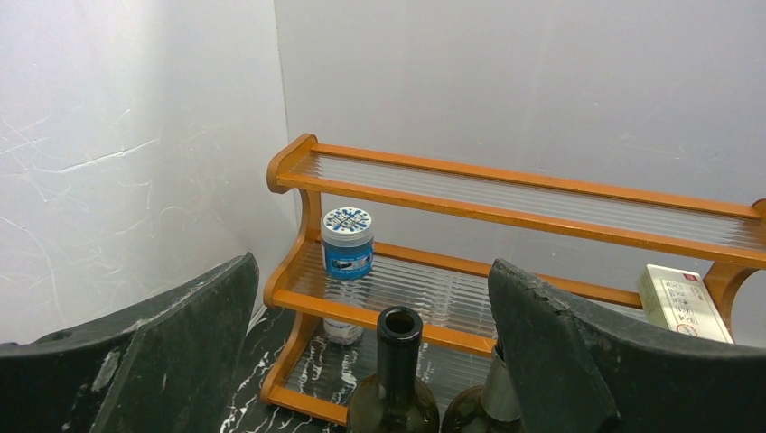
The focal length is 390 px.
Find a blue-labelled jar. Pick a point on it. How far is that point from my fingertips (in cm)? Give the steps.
Where the fingertips would meet: pixel (369, 267), depth ≈ 14.9 cm
Blue-labelled jar: pixel (347, 221), depth ≈ 46.5 cm
Forward = object depth − fingertip depth = 46.5 − 14.9 = 31.6 cm
Right of the fingertips ≈ -3.2 cm
Down from the fingertips ≈ -1.6 cm
Straight-line distance = √(forward² + right² + down²) = √(31.6² + (-3.2)² + (-1.6)²) = 31.8 cm
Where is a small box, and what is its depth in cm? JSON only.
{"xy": [679, 307], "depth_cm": 40.1}
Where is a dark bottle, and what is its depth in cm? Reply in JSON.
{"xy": [392, 403], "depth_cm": 27.6}
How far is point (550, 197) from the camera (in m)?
0.397
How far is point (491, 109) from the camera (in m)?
0.558
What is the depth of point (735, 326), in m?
0.595
